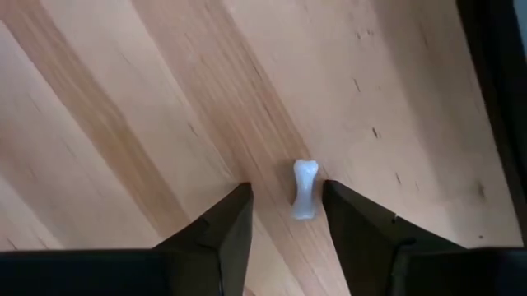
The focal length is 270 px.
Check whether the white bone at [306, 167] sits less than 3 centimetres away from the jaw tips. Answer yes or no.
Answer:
yes
